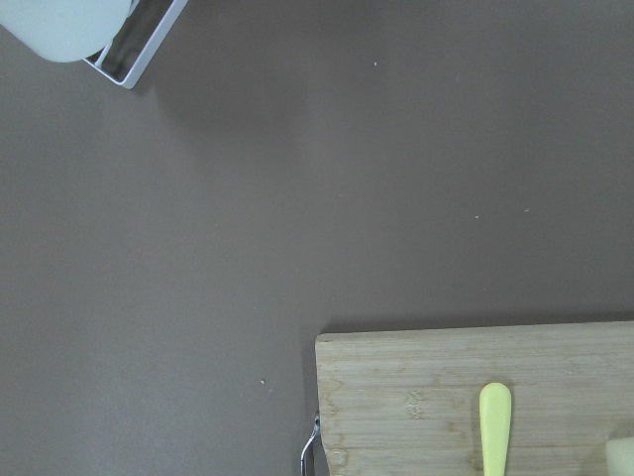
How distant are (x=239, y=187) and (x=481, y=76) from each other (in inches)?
7.70

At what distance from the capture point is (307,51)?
0.341 metres

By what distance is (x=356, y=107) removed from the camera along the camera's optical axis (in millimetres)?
341

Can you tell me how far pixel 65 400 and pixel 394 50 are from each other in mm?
384

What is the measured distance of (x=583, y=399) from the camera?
32.8 cm

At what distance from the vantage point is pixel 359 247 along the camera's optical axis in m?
0.350

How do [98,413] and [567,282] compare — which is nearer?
[567,282]

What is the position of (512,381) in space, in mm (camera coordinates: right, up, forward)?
(140, -101, 331)

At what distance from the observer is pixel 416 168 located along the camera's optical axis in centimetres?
34.1

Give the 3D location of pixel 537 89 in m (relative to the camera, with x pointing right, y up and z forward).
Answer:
(0.157, 0.107, 0.328)

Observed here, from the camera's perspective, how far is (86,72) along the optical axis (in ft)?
1.174

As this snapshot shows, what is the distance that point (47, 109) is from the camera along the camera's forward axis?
1.193ft

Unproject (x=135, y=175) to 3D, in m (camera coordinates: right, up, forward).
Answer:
(-0.143, 0.052, 0.362)

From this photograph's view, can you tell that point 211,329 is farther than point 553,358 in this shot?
Yes

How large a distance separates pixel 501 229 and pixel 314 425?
0.677 ft

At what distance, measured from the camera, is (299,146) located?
347 millimetres

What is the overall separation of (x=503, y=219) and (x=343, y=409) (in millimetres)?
184

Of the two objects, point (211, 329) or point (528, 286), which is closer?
point (528, 286)

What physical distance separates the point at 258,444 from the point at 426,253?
8.03 inches

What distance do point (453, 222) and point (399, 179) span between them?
0.051 m

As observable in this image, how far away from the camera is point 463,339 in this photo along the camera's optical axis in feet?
1.091
